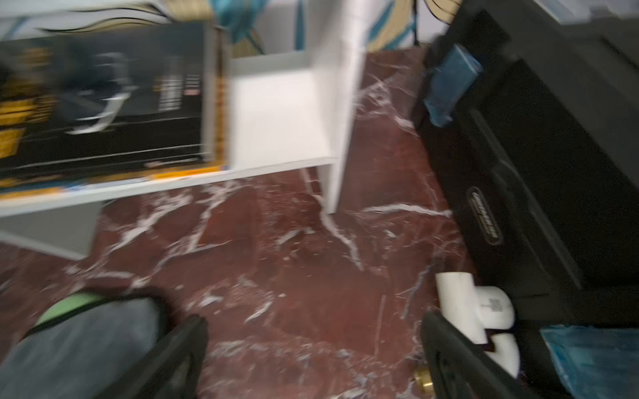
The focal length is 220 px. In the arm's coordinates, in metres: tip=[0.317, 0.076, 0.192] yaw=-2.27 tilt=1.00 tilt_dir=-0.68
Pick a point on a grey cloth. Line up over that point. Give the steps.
Grey cloth: at (70, 359)
Spot straight below the gripper: (319, 335)
Error right in the picture ≈ -0.248 m
Error up in the picture ≈ -0.024 m
Picture right, in the arm's axes = (cos(yaw), sin(yaw)) = (cos(-2.27), sin(-2.27)) = (-0.644, -0.765)
Picture up, in the arm's axes = (-sin(yaw), cos(yaw)) = (0.765, -0.644)
Move = error right * picture right + error up * picture up = -0.248 * (-0.644, -0.765) + (-0.024) * (0.765, -0.644) = (0.141, 0.205) m
Goal = tip + move = (0.317, 0.076) + (0.141, 0.205) = (0.458, 0.281) m
Distance to move = sqrt(0.141^2 + 0.205^2) = 0.249 m
Lined up before the move (within 0.02 m)? 0.249 >= 0.02, so no
